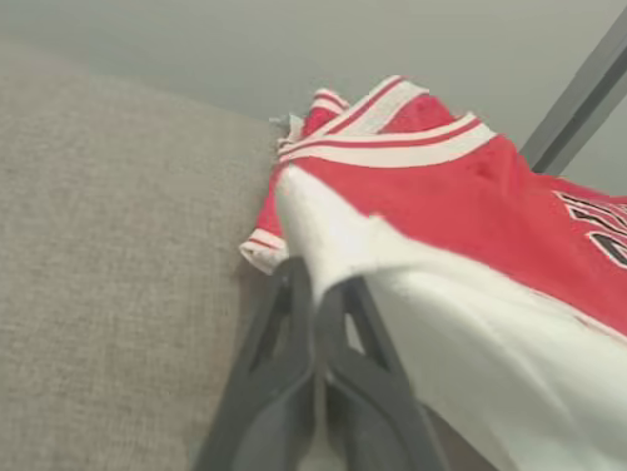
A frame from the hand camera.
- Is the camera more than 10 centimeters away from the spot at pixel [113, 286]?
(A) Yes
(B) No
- (A) Yes
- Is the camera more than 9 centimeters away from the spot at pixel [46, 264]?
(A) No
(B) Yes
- (B) Yes
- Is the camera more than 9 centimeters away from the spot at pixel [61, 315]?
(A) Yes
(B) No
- (A) Yes
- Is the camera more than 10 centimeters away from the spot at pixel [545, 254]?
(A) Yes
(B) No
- (A) Yes
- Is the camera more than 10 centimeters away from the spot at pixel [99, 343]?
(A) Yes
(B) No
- (A) Yes
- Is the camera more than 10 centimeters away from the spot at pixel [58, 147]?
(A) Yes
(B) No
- (A) Yes
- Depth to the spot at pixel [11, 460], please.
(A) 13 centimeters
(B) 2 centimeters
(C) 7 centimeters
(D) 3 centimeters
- (A) 13 centimeters
